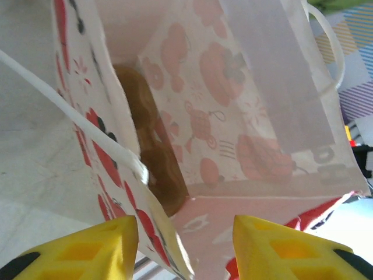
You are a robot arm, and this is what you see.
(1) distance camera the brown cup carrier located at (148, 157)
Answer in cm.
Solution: 32.4
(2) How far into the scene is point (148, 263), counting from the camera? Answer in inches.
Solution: 12.6
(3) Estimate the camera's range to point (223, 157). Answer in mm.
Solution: 242
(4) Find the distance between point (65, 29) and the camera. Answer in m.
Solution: 0.130
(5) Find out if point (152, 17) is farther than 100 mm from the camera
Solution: Yes.
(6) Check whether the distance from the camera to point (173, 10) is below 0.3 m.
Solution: Yes.
